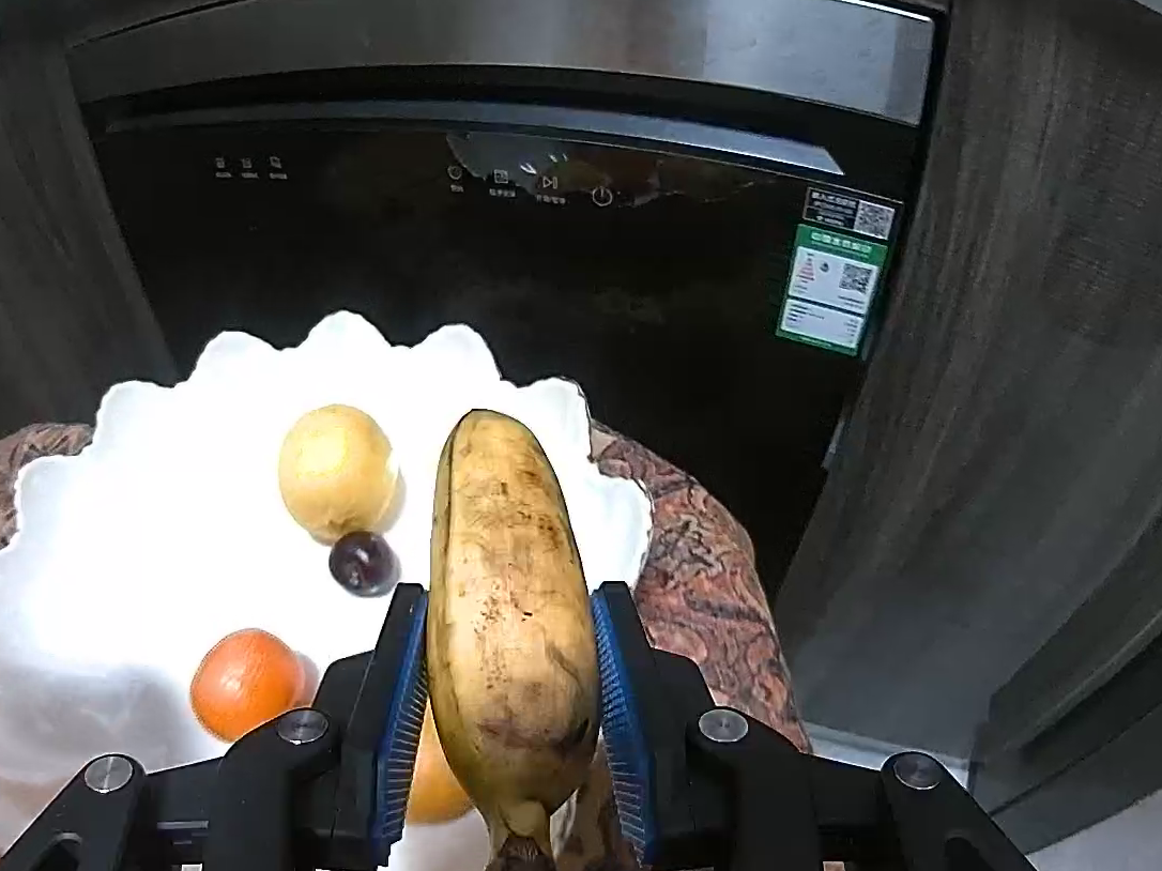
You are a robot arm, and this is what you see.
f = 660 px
Q1. Would choosing the banana be an error if the request was for whichever of the banana and the yellow round fruit at 336,456 is further right in the image?
A1. No

Q2. Reading the photo as a north-up map, which of the banana or the yellow round fruit at 336,456 would you reach first when walking in from its southern edge?
A2. The banana

Q3. Going sideways from the right border of the picture to the banana, would the path cross the yellow round fruit at 336,456's horizontal position?
A3. No

Q4. Trimming the image from the top edge downward, which of the yellow round fruit at 336,456 or the banana stays visible longer?
A4. The banana

Q5. If the robot grabbed at the view's centre and missed the white scalloped plate at 152,543, which way should the next attempt move, right or left?
A5. Left

Q6. If the camera rolled a full turn around its lens axis, which side of the image would the white scalloped plate at 152,543 be on, left or right?
A6. Left

